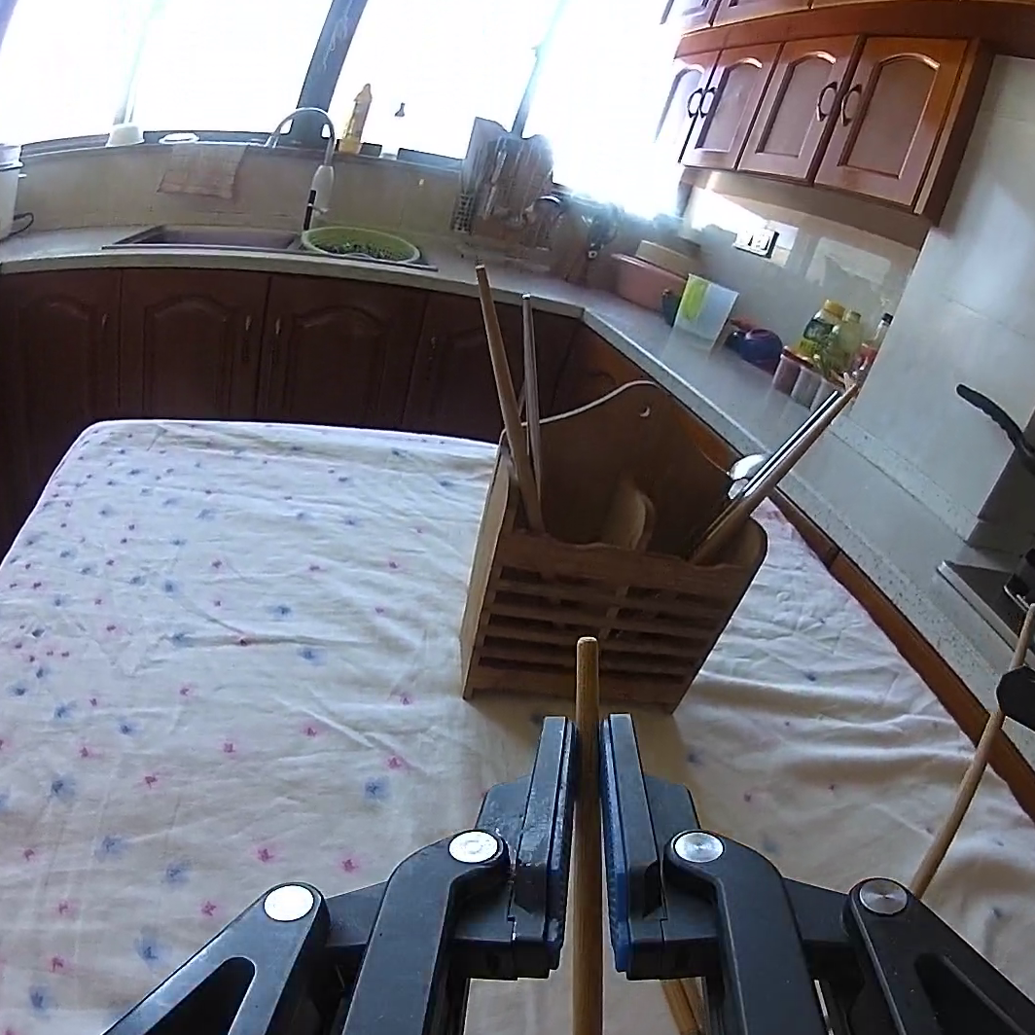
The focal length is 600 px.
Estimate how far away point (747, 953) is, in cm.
6.0
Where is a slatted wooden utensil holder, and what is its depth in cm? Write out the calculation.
Position in the image: (655, 611)
Endpoints: (606, 701), (626, 386)
Size in the image = √((626 − 606)² + (701 − 386)²) = 316 px
Actual size ≈ 18.7 cm
Depth = focal length × actual size / size in the image = 600 × 18.7 / 316 = 35.5 cm
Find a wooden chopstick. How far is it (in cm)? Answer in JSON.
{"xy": [524, 475], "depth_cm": 27.3}
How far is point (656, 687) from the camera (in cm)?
36.9
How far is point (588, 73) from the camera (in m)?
1.468
